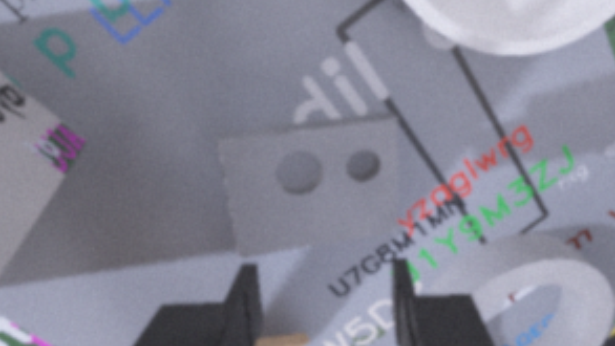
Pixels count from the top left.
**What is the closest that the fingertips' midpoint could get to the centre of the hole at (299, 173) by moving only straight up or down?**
0.8 centimetres

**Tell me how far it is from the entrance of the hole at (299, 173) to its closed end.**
0.6 centimetres

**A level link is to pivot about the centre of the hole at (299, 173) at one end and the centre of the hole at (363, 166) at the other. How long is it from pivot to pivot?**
2.7 centimetres

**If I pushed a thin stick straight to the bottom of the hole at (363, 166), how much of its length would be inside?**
0.8 centimetres

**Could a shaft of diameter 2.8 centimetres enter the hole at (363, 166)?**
No

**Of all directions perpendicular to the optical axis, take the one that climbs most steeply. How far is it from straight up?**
64 degrees

